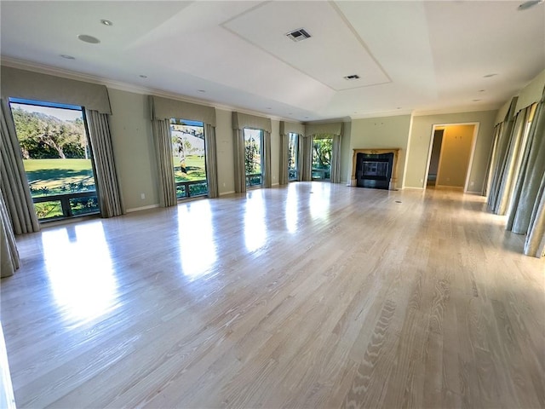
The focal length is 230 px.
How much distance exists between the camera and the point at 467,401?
1185mm

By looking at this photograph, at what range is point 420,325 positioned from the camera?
1722 millimetres

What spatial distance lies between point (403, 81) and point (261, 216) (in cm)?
399

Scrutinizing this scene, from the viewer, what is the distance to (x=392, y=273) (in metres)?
2.48

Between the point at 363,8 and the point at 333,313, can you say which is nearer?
the point at 333,313

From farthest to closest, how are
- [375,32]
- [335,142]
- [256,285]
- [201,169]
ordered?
1. [335,142]
2. [201,169]
3. [375,32]
4. [256,285]

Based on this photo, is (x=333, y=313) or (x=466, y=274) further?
(x=466, y=274)

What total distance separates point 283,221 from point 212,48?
3006 millimetres

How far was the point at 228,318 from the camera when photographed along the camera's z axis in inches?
71.2

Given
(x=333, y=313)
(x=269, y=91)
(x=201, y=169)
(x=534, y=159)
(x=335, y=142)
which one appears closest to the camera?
(x=333, y=313)

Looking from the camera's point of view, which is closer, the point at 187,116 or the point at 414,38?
the point at 414,38

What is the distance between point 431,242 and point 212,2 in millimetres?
4032

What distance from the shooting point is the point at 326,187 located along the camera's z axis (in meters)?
8.55

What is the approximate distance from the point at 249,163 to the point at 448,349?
7.49 m

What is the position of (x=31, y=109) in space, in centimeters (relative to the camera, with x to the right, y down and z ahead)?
(-401, -158, 379)

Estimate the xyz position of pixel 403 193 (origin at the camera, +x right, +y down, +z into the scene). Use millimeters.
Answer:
(4250, -346, 7398)

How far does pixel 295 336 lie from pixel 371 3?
3.11 m

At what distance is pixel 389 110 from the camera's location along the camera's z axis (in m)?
7.65

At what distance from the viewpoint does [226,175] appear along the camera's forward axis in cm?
729

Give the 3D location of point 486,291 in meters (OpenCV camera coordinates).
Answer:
(2.01, 0.82, 2.14)

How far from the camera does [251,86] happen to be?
15.8ft

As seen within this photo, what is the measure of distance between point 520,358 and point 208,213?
4713 millimetres

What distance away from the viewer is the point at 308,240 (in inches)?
134
